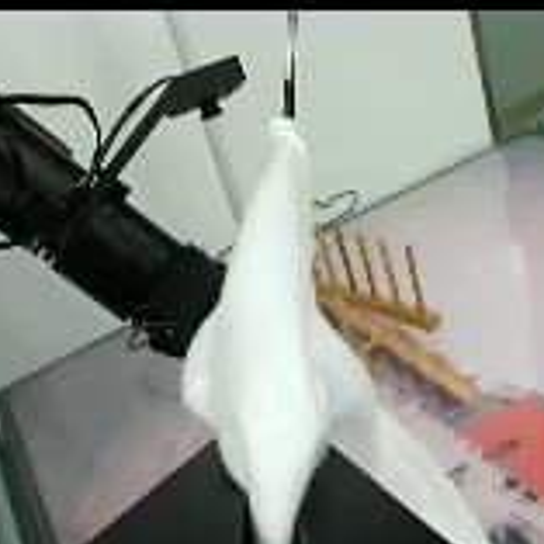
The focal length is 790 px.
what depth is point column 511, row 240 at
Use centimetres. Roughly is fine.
110 centimetres
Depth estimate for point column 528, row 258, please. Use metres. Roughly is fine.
1.04 metres
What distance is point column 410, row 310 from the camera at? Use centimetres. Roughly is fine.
99 centimetres
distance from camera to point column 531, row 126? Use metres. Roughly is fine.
1.48 metres
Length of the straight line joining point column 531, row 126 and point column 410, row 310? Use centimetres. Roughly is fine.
66 centimetres
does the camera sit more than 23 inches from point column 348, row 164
yes
